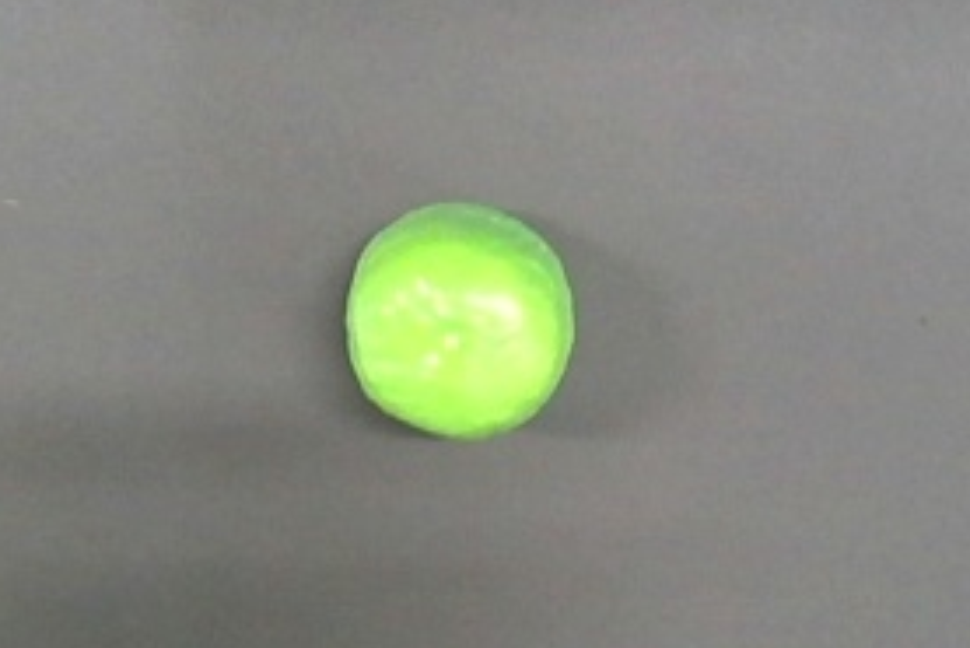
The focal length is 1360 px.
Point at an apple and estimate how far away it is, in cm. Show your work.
Pixel: (463, 324)
Edges: (460, 204), (460, 439)
Apparent size = 439 − 204 = 235 px
Physical size ≈ 7.3 cm
Depth = focal length × physical size ÷ apparent size = 1360 × 7.3 ÷ 235 = 42.2 cm
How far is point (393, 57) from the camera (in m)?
0.461
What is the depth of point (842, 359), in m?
0.473
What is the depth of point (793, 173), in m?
0.463
